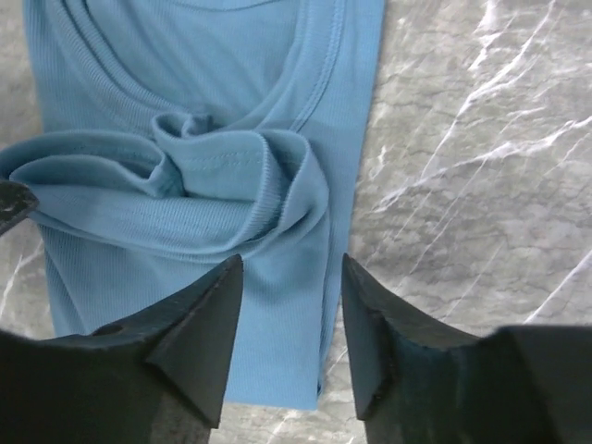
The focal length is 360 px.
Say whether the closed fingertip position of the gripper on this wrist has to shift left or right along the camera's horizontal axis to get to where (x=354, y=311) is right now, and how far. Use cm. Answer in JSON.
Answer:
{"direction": "right", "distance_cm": 2.1}

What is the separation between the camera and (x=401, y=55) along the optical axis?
0.632 feet

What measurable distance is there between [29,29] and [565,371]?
0.276 meters

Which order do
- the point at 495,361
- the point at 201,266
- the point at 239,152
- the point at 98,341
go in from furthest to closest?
the point at 201,266 > the point at 239,152 > the point at 98,341 > the point at 495,361

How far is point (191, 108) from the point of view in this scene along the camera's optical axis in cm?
20.1

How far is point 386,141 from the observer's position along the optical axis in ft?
0.663

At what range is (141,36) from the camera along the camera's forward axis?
0.192m

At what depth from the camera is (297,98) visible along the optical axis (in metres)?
0.183

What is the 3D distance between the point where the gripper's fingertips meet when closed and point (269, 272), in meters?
0.048

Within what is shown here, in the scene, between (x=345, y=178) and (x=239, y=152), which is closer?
(x=239, y=152)

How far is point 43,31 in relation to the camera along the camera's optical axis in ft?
0.660

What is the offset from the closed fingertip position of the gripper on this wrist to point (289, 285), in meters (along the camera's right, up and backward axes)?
(-0.002, -0.017, -0.049)

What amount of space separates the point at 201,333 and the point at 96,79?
17.4 cm

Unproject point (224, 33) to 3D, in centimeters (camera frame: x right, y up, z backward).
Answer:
(-4.2, 9.9, -19.2)

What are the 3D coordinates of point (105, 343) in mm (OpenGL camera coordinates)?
(-34, -21, -62)

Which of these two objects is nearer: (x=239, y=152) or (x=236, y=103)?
(x=239, y=152)

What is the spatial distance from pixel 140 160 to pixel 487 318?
0.718 feet

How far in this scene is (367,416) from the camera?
0.090m

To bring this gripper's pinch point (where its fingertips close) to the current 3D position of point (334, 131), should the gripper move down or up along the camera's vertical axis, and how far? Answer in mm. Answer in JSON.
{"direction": "up", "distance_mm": 65}

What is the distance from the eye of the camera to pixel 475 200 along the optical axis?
0.668 ft

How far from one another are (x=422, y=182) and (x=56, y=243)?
0.696 ft

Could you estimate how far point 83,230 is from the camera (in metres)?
0.195

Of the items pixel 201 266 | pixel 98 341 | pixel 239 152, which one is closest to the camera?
pixel 98 341

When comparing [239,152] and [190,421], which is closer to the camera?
[190,421]

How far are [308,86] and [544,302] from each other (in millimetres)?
183

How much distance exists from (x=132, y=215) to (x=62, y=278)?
71 millimetres

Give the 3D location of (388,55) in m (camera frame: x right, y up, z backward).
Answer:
(0.046, 0.088, -0.193)
